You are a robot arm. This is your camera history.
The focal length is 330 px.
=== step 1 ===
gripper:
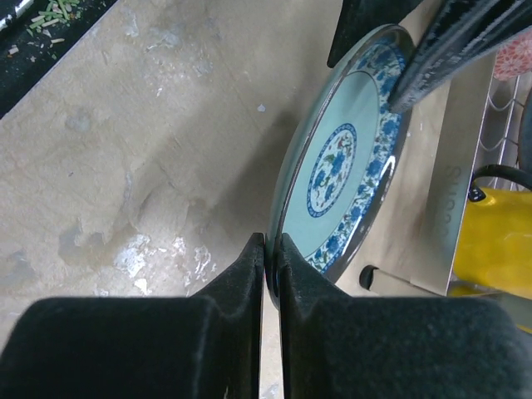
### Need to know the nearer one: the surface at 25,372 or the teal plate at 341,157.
the surface at 25,372

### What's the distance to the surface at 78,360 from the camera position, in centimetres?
3.1 cm

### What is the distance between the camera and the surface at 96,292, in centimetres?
18.0 cm

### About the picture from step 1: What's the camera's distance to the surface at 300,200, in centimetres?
16.6 cm

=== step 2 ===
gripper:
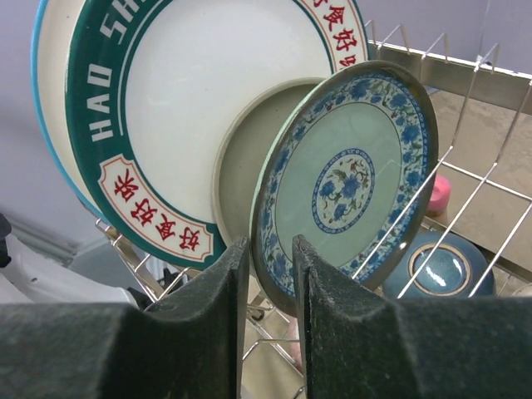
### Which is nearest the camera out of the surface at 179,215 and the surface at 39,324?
the surface at 39,324

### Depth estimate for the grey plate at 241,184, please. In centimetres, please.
19.7 cm

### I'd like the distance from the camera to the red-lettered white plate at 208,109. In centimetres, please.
18.4 cm

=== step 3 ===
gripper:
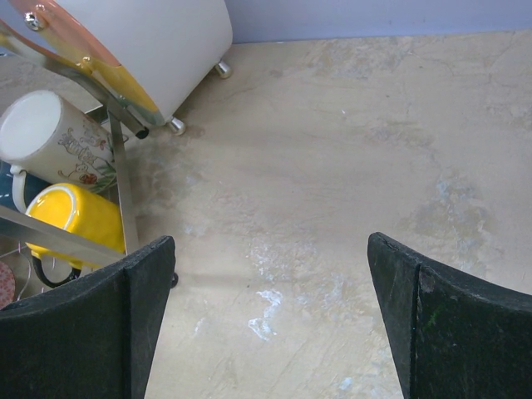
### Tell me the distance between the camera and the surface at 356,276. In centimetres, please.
39.1 cm

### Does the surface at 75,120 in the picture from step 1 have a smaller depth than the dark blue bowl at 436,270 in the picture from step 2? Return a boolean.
true

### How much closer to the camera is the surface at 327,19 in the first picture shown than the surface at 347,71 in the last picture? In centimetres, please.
26.4 cm

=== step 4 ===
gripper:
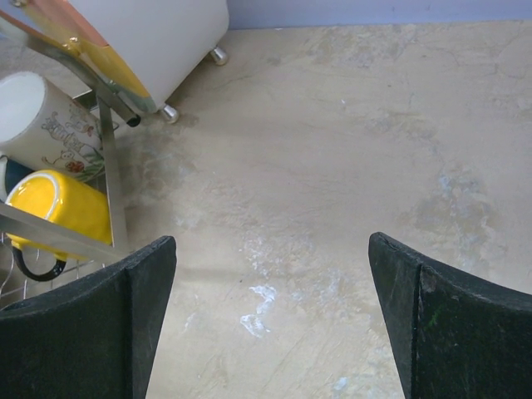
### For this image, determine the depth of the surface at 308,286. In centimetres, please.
38.1 cm

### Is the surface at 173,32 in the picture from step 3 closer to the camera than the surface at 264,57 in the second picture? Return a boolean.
false

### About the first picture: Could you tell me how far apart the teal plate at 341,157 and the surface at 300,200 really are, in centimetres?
3.9 cm

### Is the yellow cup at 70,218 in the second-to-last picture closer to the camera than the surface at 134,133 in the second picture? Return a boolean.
false

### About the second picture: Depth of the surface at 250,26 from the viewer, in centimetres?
18.1 cm

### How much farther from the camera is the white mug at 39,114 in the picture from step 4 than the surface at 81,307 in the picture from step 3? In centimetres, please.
27.0 cm

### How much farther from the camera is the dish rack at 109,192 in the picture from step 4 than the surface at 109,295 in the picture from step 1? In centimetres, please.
20.2 cm

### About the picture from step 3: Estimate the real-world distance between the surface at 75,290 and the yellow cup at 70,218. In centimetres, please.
30.8 cm

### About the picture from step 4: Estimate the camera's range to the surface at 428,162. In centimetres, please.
40.2 cm

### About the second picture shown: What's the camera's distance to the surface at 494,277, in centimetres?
39.9 cm

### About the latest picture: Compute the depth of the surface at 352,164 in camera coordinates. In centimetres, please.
42.3 cm

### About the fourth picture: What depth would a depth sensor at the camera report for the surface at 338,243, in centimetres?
39.1 cm

